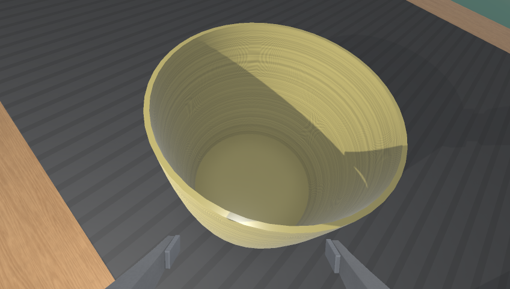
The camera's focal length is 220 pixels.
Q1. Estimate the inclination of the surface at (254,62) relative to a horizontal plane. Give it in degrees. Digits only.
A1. 89

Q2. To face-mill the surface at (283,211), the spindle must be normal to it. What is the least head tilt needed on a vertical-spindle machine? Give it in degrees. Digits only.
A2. 0

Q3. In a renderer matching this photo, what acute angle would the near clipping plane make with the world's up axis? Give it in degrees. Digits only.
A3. 58

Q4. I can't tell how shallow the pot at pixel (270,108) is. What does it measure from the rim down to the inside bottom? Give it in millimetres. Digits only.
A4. 202

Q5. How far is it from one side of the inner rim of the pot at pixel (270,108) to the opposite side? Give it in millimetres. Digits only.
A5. 225

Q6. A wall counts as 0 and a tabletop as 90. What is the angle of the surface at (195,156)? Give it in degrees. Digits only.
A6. 10

